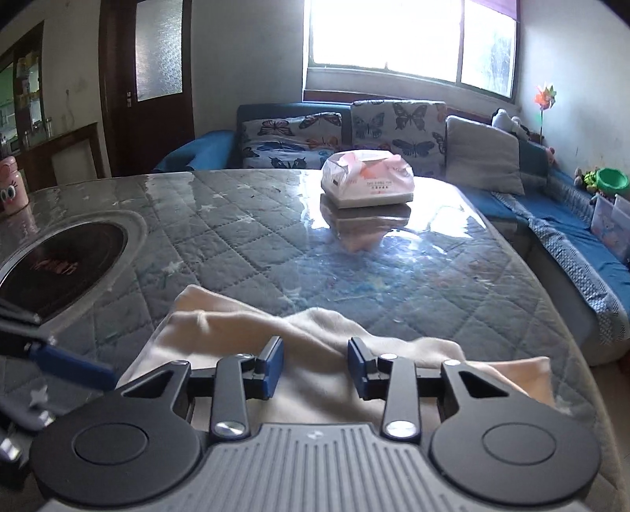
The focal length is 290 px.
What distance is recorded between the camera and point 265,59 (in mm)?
1532

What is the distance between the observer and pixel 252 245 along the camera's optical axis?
303 mm

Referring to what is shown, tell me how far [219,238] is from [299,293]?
13.0 cm

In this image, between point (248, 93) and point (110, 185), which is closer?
point (110, 185)

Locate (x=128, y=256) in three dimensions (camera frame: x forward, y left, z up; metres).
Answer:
(0.283, 0.211, 0.017)

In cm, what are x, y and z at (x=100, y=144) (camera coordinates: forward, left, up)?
(177.1, 177.2, 105.7)

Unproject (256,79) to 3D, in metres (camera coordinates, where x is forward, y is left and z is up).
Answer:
(1.601, 0.387, 1.269)

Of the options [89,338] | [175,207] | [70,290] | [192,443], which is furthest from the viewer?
[175,207]

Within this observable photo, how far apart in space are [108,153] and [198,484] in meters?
2.69

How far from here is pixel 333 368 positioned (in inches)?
6.19

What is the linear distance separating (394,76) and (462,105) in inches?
26.93

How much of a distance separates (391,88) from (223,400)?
2.64 m

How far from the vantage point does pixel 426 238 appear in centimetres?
32.5

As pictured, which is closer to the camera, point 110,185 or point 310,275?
point 310,275

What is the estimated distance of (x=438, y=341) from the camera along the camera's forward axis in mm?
166

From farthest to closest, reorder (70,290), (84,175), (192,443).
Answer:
(84,175), (70,290), (192,443)

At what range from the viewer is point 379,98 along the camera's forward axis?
1932mm

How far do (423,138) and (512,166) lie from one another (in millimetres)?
677

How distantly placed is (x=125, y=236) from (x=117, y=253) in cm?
4.0

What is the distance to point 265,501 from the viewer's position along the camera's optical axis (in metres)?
0.04

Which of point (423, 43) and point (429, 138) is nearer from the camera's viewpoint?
point (429, 138)

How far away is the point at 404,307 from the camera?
23.2cm

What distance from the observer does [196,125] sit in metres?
1.76
